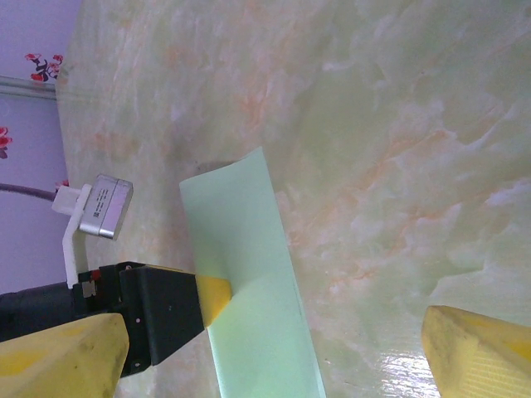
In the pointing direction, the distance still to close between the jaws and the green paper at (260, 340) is 4.2 inches.
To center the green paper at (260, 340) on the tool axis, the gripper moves 0.3 inches to the left and 5.0 inches down.
